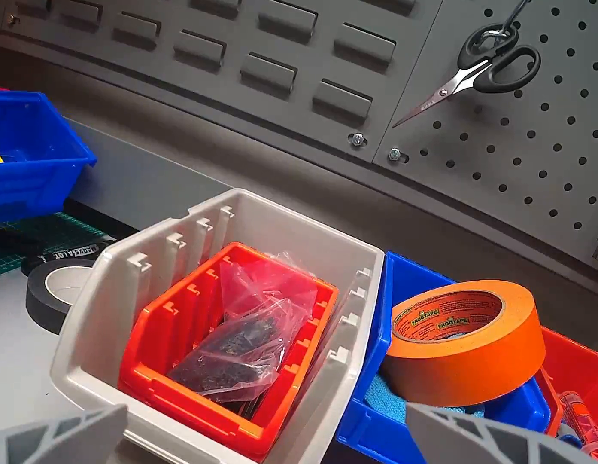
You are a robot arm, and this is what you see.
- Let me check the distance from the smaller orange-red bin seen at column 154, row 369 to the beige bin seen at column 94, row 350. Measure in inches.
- Roughly 1.7 inches in a straight line.
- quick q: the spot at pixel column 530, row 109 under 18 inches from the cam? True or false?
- True.
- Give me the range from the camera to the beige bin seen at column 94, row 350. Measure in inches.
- 8.5 inches, roughly.
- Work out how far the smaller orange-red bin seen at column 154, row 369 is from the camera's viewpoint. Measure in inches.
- About 9.7 inches from the camera.
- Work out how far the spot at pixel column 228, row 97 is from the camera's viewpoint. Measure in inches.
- About 16.2 inches.
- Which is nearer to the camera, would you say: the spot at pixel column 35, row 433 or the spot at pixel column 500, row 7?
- The spot at pixel column 35, row 433 is nearer.
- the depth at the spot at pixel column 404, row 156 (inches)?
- Its depth is about 15.3 inches.
